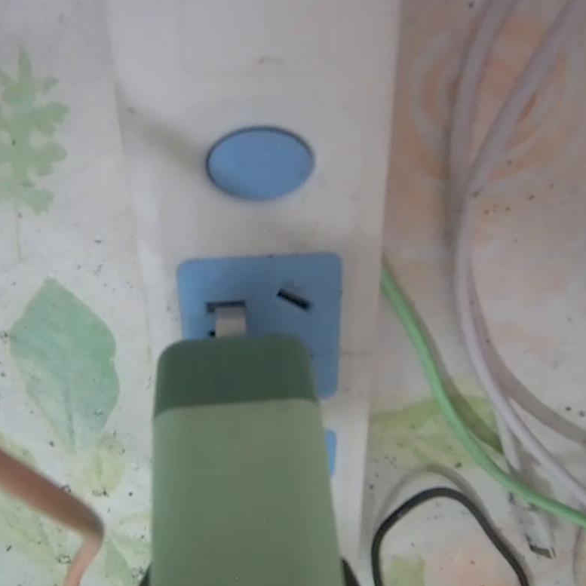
**Question:** How long is the round blue button @ [261, 161], measured along its longest visible side? Roughly is fine.
**Answer:** 2 cm

**Question:** What's the depth of the round blue button @ [261, 161] in this frame? Roughly is fine.
**Answer:** 9 cm

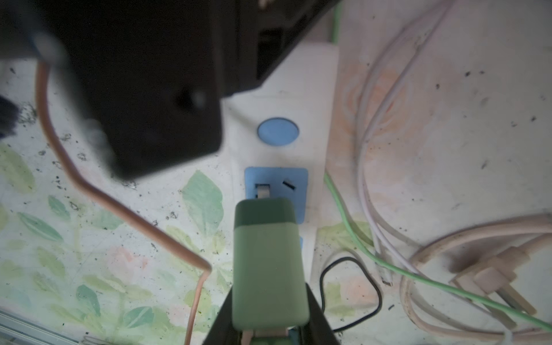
**Question:** What's the depth of the round blue button @ [277, 131] in this frame? Roughly is fine.
**Answer:** 9 cm

